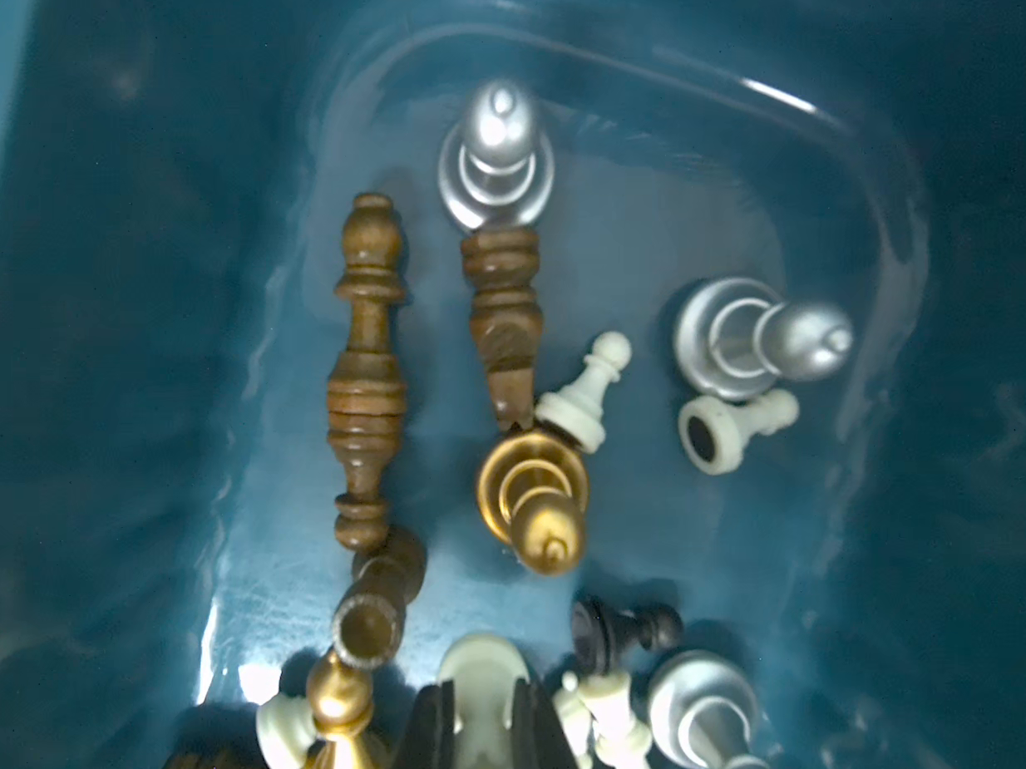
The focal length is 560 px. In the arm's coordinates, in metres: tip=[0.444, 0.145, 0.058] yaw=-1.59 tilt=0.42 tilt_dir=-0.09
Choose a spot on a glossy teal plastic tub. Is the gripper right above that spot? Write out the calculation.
Glossy teal plastic tub: at (108, 334)
Going straight down, the gripper lands at: (481, 712)
Offset right in the picture ~ -0.056 m
Offset up in the picture ~ 0.059 m
Picture right, in the arm's axes = (cos(yaw), sin(yaw)) = (cos(-1.59), sin(-1.59)) = (-0.019, -1.000)
Picture up, in the arm's axes = (-sin(yaw), cos(yaw)) = (1.000, -0.019)
Move = offset right * picture right + offset up * picture up = -0.056 * (-0.019, -1.000) + 0.059 * (1.000, -0.019) = (0.060, 0.055) m
New position = tip + move = (0.444, 0.145) + (0.060, 0.055) = (0.504, 0.200) m
Distance to move = sqrt(0.060**2 + 0.055**2) = 0.081 m
Lined up (within 0.02 m)? 0.081 >= 0.02, so no
